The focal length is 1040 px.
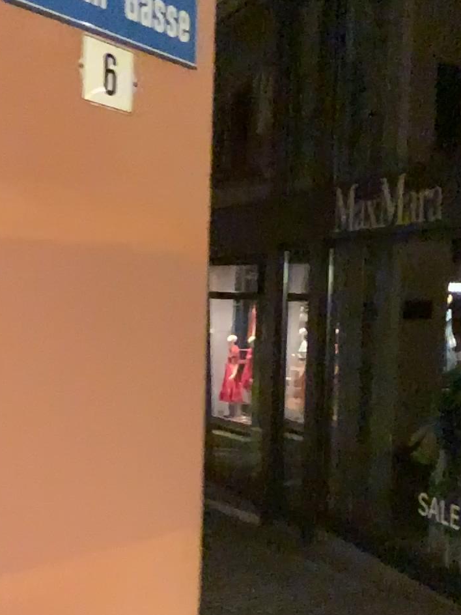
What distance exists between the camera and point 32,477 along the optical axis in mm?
2416

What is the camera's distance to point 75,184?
2.51 metres

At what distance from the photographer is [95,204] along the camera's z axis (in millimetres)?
2579

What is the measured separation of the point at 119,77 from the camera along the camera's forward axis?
8.66 feet

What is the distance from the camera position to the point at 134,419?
2.77m

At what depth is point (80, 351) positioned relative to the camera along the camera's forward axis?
2559 millimetres

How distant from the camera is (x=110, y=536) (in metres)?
2.68

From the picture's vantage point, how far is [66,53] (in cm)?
244

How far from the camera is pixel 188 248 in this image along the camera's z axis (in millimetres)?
2960
